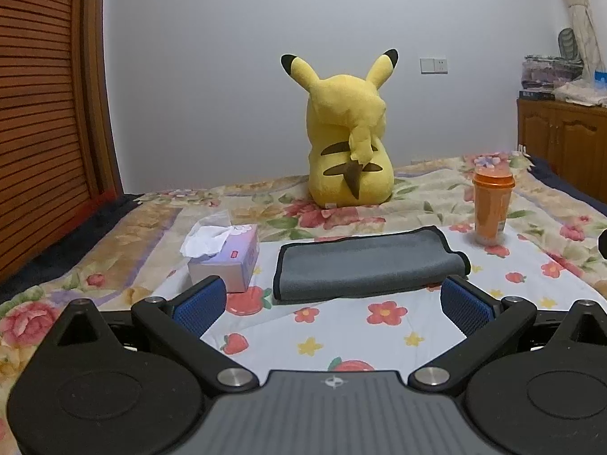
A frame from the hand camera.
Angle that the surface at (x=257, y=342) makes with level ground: 0 deg
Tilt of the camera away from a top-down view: 69 deg
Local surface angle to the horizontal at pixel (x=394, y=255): 3 deg
